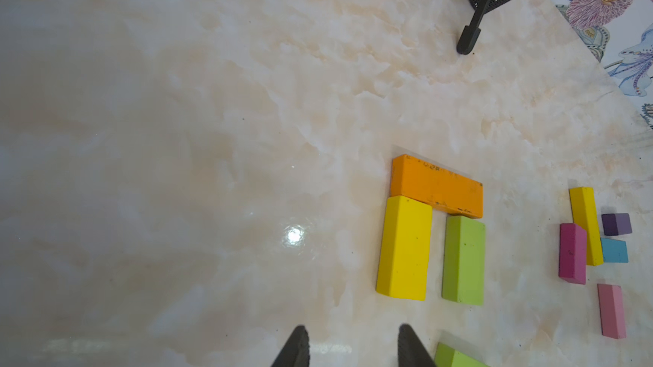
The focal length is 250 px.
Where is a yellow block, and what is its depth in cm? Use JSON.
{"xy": [407, 224], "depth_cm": 16.5}
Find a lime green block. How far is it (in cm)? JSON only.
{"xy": [464, 254], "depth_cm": 18.9}
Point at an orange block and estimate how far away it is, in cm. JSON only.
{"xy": [422, 181], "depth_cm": 17.8}
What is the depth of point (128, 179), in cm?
11.0
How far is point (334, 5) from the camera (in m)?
0.175
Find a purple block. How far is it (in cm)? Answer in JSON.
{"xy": [572, 236], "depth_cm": 28.8}
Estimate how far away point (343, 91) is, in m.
0.171
